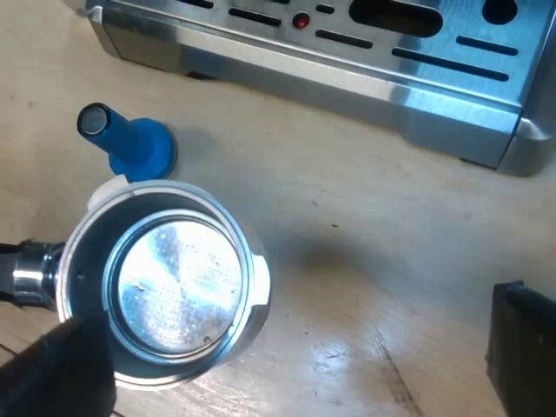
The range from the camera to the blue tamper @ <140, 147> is 37.0 cm.
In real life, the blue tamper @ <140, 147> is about 7.2 cm long.
